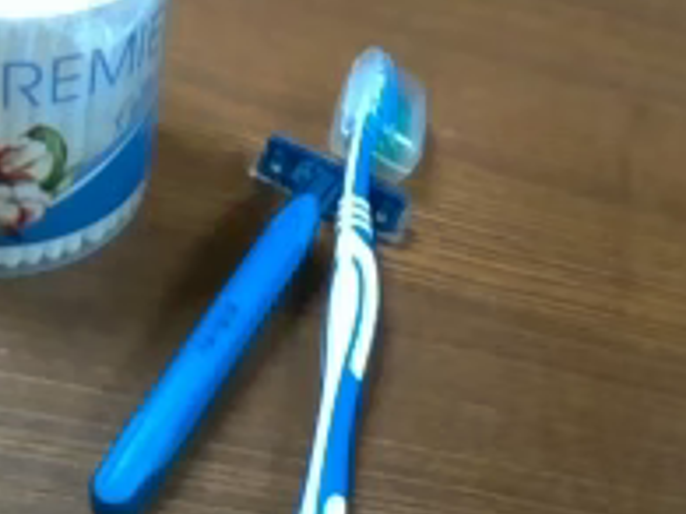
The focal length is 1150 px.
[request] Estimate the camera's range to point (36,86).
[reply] About 23.2 centimetres.
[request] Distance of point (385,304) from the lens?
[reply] About 28.9 centimetres.
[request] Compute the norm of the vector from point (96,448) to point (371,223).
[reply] About 8.6 centimetres.
